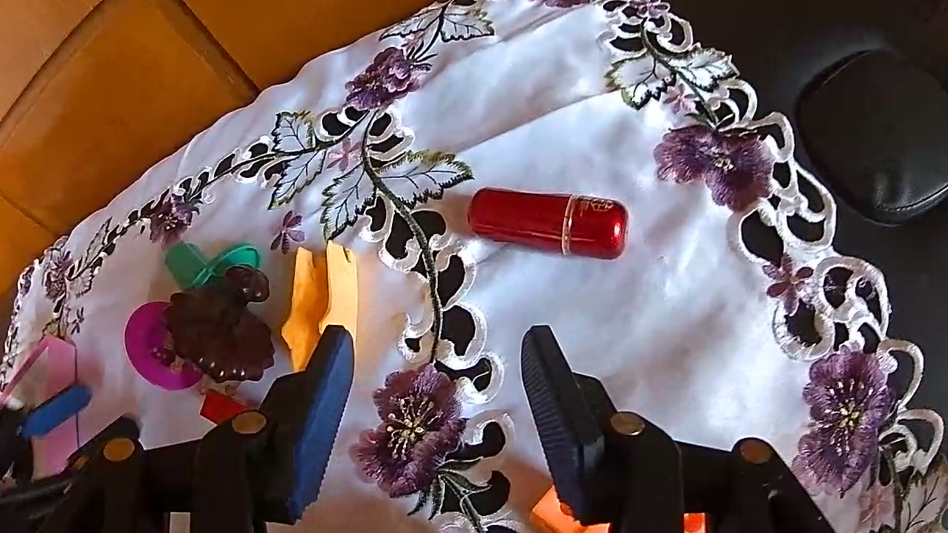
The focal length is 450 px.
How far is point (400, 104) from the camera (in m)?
0.290
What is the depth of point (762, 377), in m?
0.135
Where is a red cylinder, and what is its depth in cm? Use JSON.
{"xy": [550, 223], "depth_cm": 18.7}
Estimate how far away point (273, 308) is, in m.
0.247
